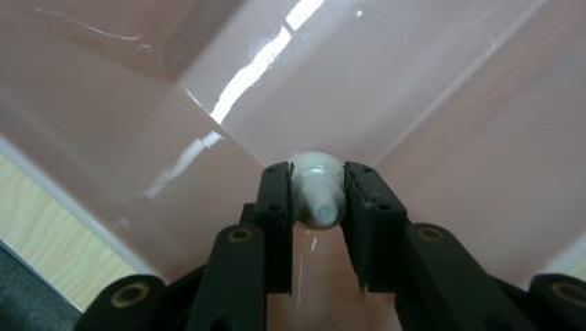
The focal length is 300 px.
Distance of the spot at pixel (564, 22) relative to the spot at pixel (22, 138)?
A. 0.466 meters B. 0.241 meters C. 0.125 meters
B. 0.241 meters
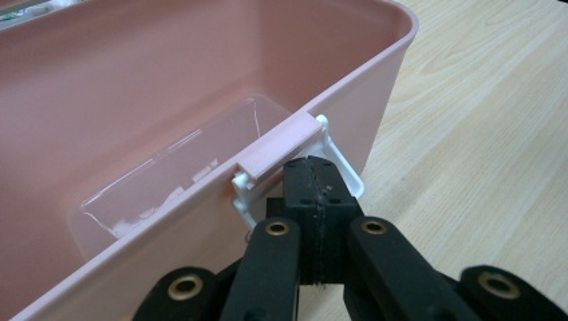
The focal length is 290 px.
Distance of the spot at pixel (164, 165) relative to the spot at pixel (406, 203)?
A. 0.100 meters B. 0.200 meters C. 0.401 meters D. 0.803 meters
B. 0.200 meters
